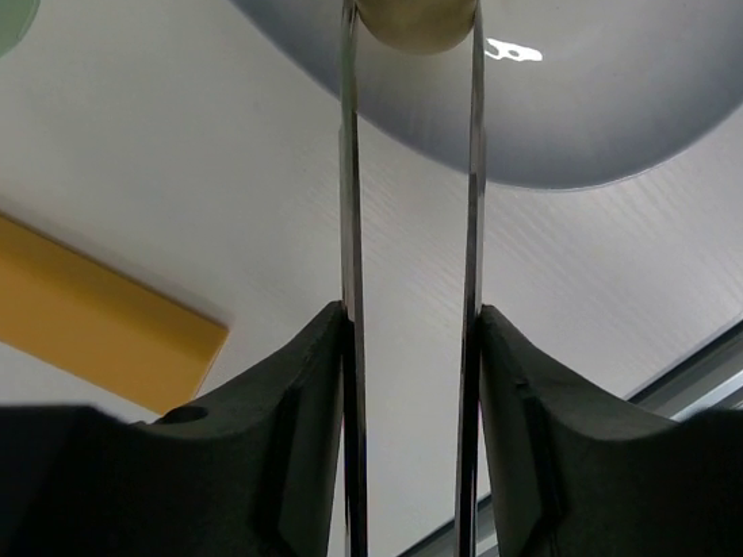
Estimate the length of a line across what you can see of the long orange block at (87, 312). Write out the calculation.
Actual size ≈ 5.3 cm
Edge pixels: (60, 367), (109, 269)
Apparent size = sqrt((109 - 60)^2 + (367 - 269)^2) = 110 px
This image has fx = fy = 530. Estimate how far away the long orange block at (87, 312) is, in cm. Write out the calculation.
Depth = focal length * actual size / apparent size = 530 * 5.3 / 110 = 25.5 cm
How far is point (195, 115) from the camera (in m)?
0.226
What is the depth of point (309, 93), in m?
0.221
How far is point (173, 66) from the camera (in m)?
0.218
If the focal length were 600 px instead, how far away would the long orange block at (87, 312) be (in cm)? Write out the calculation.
Depth = focal length * actual size / apparent size = 600 * 5.3 / 110 = 28.9 cm
